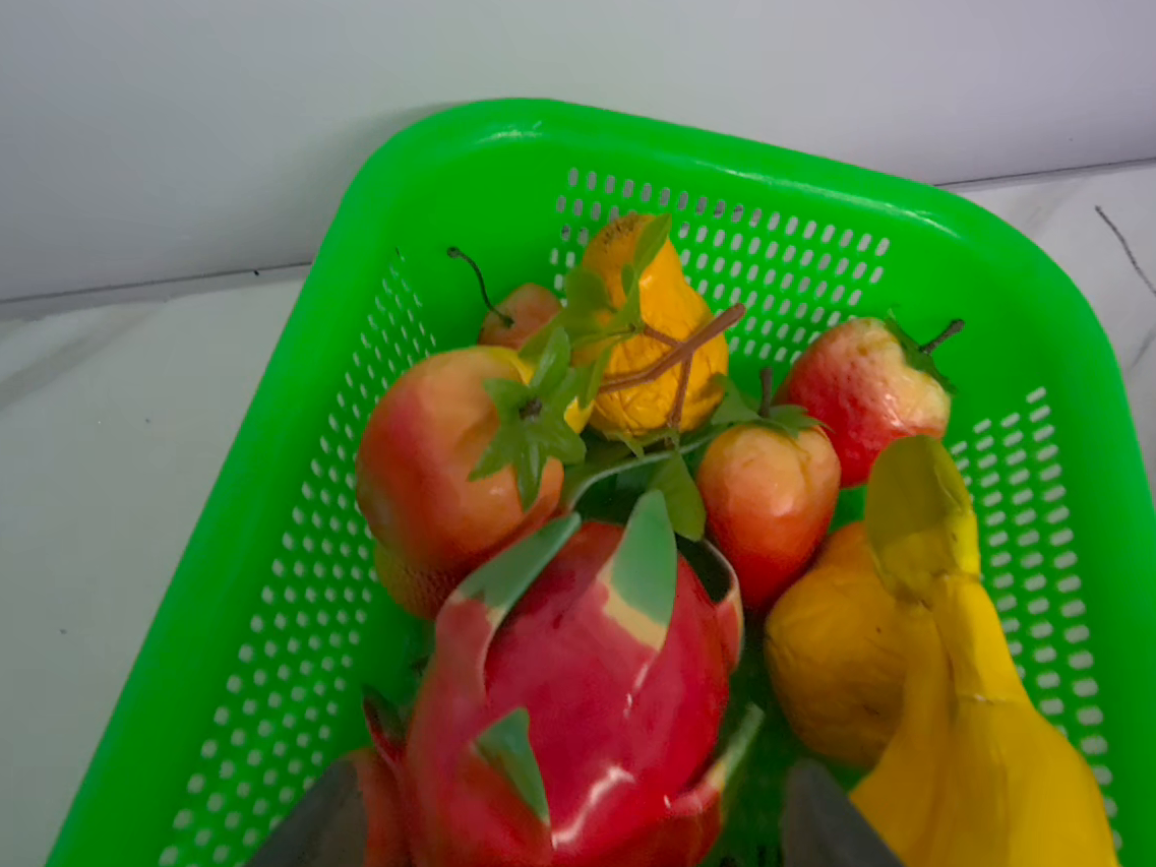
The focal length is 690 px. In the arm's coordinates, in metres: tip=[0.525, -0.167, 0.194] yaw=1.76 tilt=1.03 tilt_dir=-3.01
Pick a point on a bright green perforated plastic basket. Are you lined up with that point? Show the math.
Bright green perforated plastic basket: at (732, 151)
Going straight down, the gripper lands at: (546, 849)
Error right in the image ≈ 0.066 m
Error up in the image ≈ 0.210 m
Image right, in the arm's axes = (cos(yaw), sin(yaw)) = (cos(1.76), sin(1.76)) = (-0.188, 0.982)
Image up, in the arm's axes = (-sin(yaw), cos(yaw)) = (-0.982, -0.188)
Move = error right × image right + error up × image up = 0.066 × (-0.188, 0.982) + 0.210 × (-0.982, -0.188) = (-0.219, 0.025) m
New position = tip + move = (0.525, -0.167) + (-0.219, 0.025) = (0.306, -0.142) m
Distance to move = √((-0.219)² + 0.025²) = 0.220 m
Lined up (within 0.02 m)? 0.220 ≥ 0.02, so no
